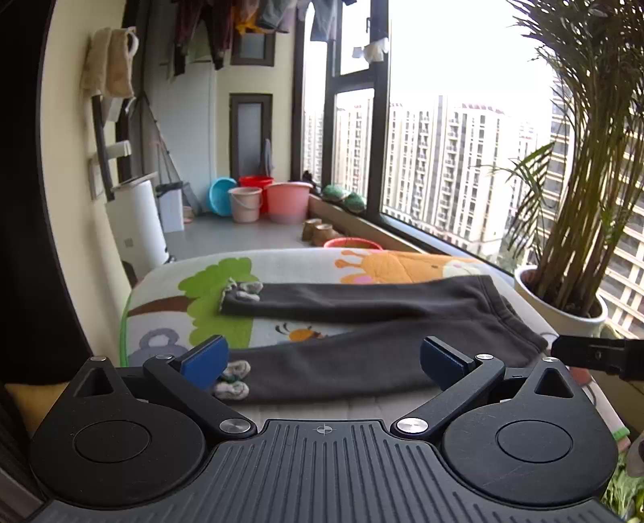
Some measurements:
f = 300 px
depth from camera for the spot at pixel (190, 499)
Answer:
approx. 0.037 metres
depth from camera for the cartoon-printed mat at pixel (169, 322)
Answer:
approx. 0.381 metres
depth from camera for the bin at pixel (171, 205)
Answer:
approx. 2.178 metres
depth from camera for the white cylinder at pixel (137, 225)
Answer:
approx. 0.653 metres
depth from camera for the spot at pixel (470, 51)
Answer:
approx. 1.110 metres
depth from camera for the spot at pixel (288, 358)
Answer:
approx. 0.332 metres
